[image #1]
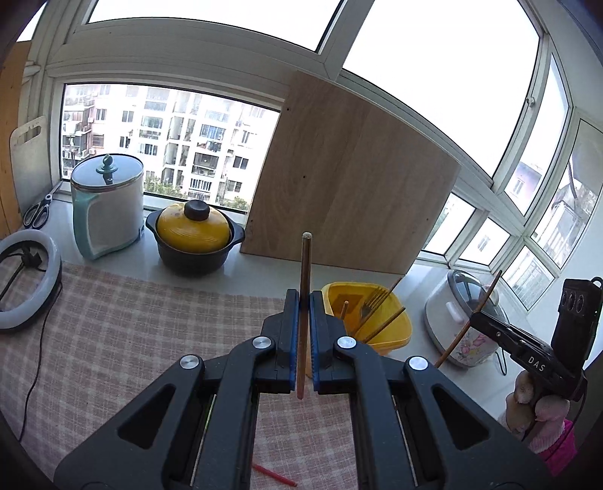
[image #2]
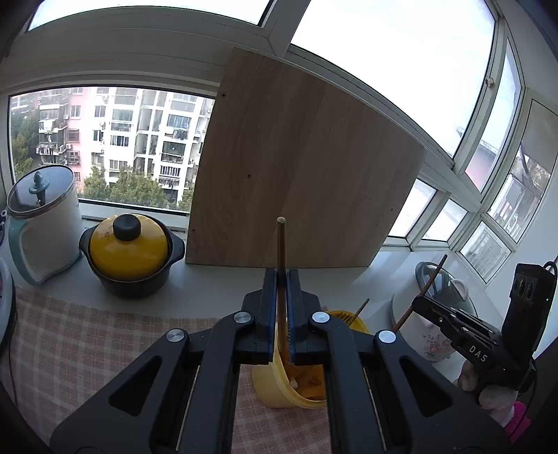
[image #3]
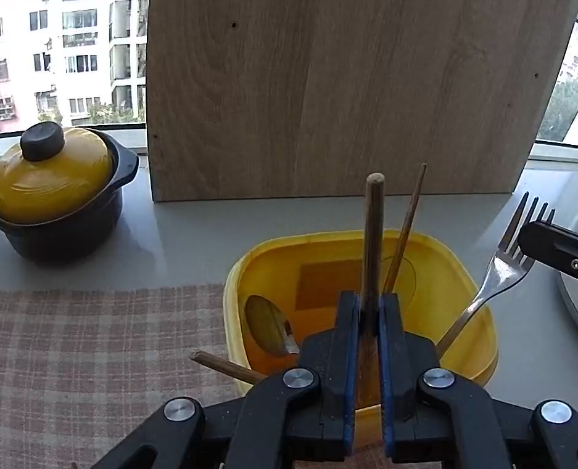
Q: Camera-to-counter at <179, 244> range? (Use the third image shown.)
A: It's roughly 0.40 meters from the lens.
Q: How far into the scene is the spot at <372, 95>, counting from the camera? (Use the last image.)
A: Roughly 0.41 meters.
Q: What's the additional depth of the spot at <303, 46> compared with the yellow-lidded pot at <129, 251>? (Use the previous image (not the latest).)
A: Just about 0.08 meters.
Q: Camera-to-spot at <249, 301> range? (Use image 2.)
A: About 0.09 meters.
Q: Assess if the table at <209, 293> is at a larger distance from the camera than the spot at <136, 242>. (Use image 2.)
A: Yes.
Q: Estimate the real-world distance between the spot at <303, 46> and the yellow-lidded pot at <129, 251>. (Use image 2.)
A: The distance is about 0.50 meters.
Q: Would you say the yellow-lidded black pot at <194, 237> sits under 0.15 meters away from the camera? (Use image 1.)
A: No.
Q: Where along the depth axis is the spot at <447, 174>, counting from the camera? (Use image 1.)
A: Close to 0.57 meters.
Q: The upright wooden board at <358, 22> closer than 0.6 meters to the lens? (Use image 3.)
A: Yes.
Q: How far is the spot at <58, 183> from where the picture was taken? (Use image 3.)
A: Depth: 0.31 meters.
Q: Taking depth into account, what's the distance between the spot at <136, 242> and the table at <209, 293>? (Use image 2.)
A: Best guess: 0.17 meters.
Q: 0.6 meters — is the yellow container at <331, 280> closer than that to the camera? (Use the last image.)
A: Yes.
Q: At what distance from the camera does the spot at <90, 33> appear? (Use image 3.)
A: 0.41 meters, roughly.
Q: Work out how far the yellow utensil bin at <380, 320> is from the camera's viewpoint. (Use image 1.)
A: 0.37 meters from the camera.
